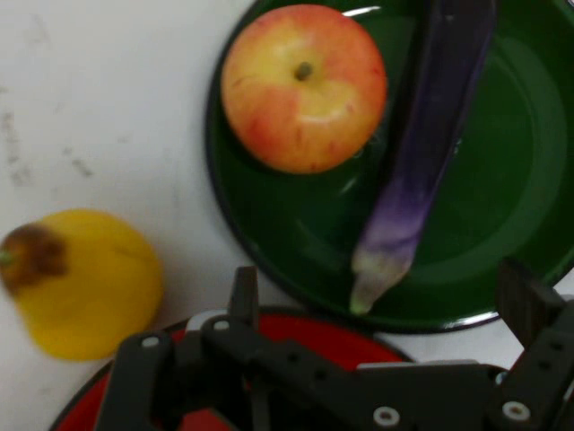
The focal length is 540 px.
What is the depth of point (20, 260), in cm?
22.8
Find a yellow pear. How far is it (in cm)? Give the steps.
Pixel: (86, 283)
Endpoints: (20, 314), (151, 247)
Apparent span = √((151 - 20)² + (314 - 247)²) = 147 px
Actual span ≈ 7.0 cm
Distance from the camera = focal length × actual span / apparent span = 540 × 7.0 / 147 = 25.7 cm
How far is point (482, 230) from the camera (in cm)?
29.9
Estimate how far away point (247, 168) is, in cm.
30.7
